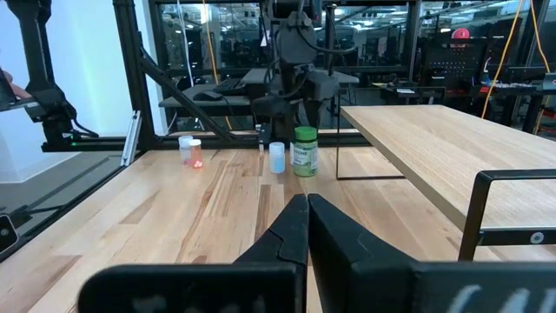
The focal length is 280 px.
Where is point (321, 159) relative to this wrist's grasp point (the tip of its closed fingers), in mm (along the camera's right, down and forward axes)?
(81, -13, 556)

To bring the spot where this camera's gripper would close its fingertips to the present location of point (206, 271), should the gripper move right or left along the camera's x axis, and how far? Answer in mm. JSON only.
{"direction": "left", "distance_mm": 20}

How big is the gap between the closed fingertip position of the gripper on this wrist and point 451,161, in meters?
0.21

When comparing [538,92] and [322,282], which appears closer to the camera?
[322,282]

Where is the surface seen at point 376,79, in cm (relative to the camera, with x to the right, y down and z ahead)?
(114.0, -94.6, 341.7)

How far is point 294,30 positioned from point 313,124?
195 mm

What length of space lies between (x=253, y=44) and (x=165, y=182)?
3278 mm

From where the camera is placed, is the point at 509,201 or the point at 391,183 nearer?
the point at 509,201

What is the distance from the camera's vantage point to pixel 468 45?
2.04m

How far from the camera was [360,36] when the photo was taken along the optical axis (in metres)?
3.48

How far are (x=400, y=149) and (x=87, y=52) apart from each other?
12.653ft

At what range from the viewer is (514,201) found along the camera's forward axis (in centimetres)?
18.9

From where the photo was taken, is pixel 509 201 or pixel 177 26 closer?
pixel 509 201

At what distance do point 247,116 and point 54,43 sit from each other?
2843 millimetres

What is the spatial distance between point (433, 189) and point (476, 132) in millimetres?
199

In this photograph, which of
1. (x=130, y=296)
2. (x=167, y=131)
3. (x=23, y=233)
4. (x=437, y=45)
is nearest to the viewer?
(x=130, y=296)

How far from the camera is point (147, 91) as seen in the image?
70.9cm

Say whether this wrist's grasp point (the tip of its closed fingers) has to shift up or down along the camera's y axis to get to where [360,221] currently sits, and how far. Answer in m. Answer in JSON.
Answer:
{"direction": "down", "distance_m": 0.078}

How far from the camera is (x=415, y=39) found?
3342 mm

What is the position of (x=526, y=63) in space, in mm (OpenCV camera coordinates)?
(2300, -880, 2625)

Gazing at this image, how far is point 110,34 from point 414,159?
375.9 centimetres

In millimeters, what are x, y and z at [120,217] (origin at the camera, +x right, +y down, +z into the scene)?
(-257, 95, 439)

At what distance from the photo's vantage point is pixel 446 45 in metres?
2.04

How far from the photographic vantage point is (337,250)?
0.07 metres

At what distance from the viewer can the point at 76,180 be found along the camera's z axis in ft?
1.85

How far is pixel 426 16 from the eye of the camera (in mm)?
3290

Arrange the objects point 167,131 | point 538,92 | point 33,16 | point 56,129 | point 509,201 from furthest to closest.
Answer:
1. point 538,92
2. point 167,131
3. point 56,129
4. point 33,16
5. point 509,201
